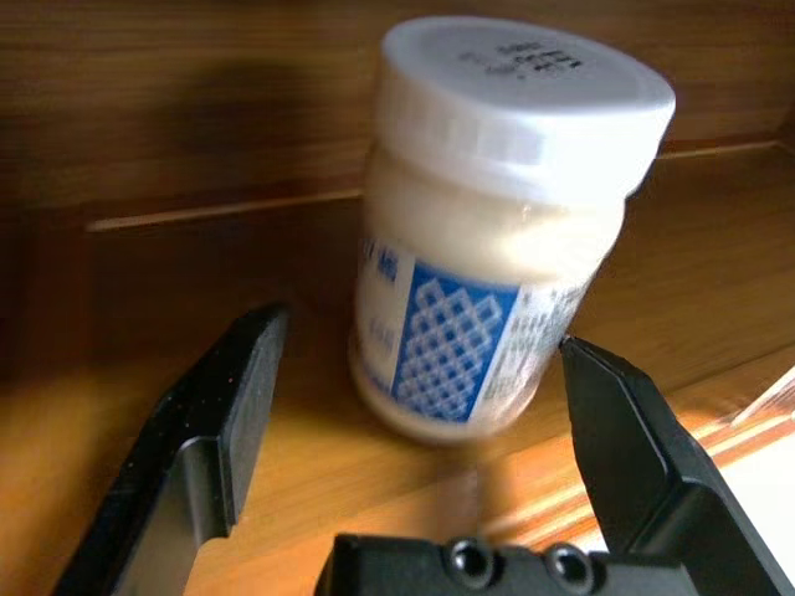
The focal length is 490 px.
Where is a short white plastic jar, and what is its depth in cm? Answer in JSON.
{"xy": [497, 224], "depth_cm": 8.7}
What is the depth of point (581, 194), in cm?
8.4
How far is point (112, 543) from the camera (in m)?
0.06
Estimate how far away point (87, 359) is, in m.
0.14
